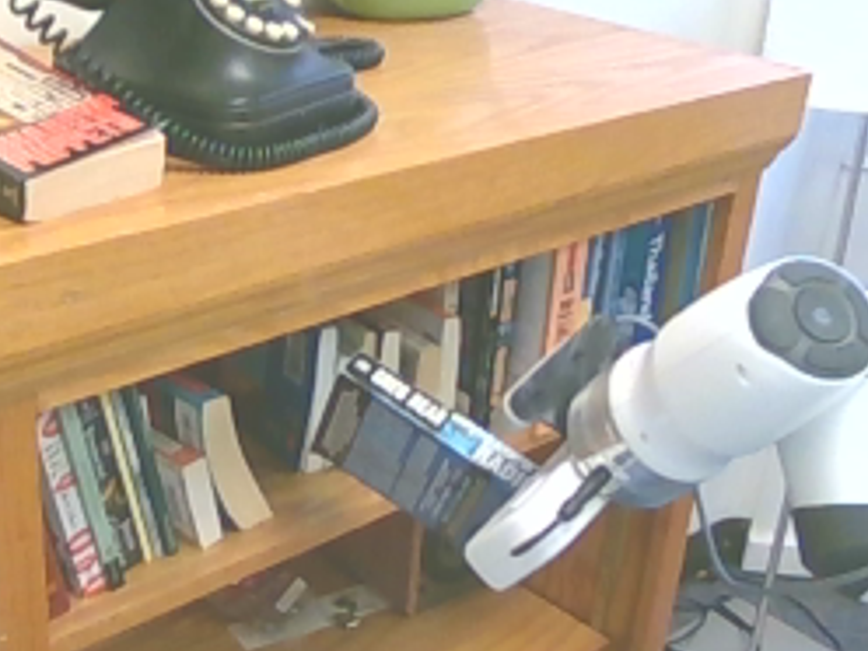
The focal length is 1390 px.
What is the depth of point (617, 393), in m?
0.794
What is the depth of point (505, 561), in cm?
83.7
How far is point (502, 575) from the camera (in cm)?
84.6
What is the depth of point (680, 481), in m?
0.793
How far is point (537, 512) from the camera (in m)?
0.815
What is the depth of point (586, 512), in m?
0.825
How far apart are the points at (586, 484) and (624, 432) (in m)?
0.042
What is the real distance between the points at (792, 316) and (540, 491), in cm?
18.5
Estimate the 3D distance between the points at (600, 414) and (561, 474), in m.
0.046
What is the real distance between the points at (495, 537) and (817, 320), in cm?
22.7
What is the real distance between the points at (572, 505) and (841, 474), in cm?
14.7
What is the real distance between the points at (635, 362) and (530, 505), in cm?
10.3
